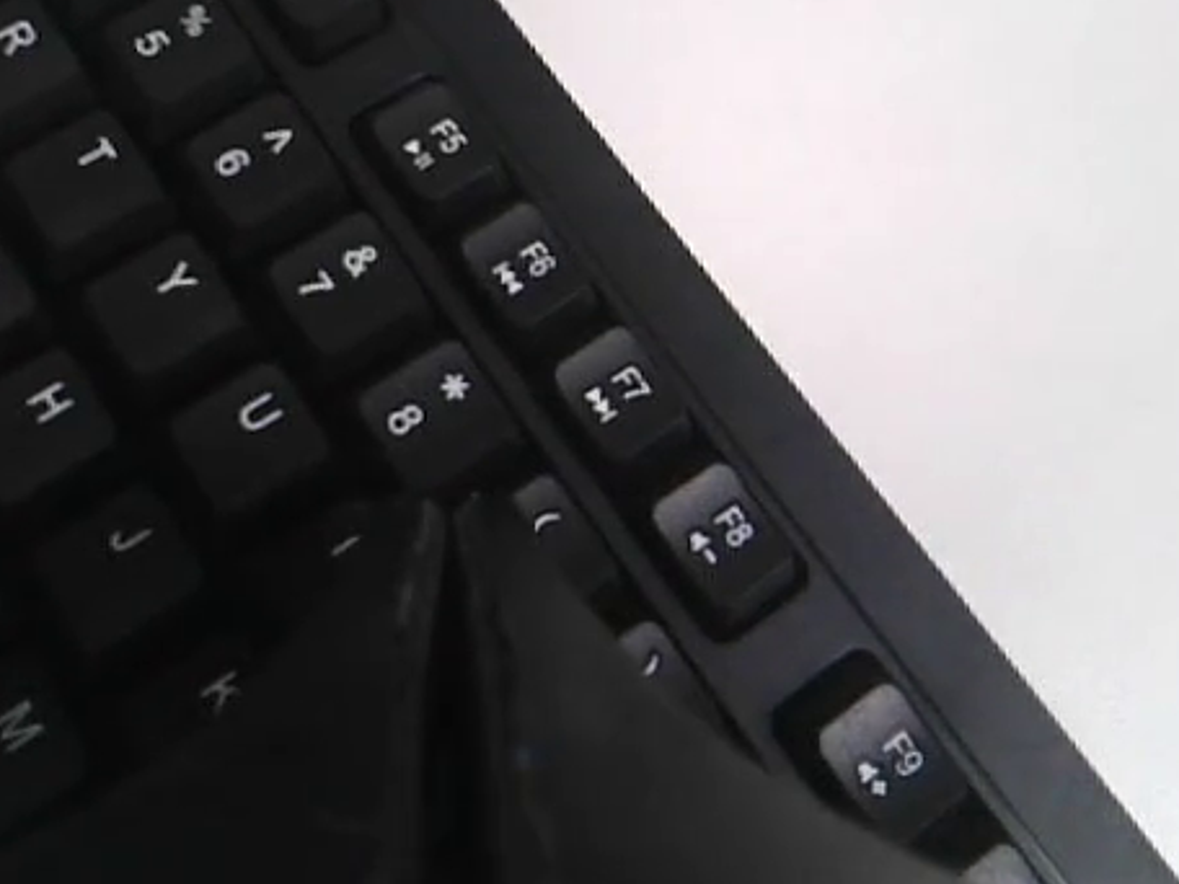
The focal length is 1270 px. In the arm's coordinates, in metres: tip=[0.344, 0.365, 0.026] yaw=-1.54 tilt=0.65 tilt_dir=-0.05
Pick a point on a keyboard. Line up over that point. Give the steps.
Keyboard: at (84, 228)
Where the gripper would land: (430, 662)
Error right in the image ≈ -0.042 m
Error up in the image ≈ 0.049 m
Image right, in the arm's axes = (cos(yaw), sin(yaw)) = (cos(-1.54), sin(-1.54)) = (0.031, -1.000)
Image up, in the arm's axes = (-sin(yaw), cos(yaw)) = (1.000, 0.031)
Move = error right · image right + error up · image up = -0.042 · (0.031, -1.000) + 0.049 · (1.000, 0.031) = (0.048, 0.044) m
Goal = tip + move = (0.344, 0.365) + (0.048, 0.044) = (0.392, 0.409) m
Distance to move = √(0.048² + 0.044²) = 0.065 m
Already lined up (within 0.02 m)? 0.065 ≥ 0.02, so no
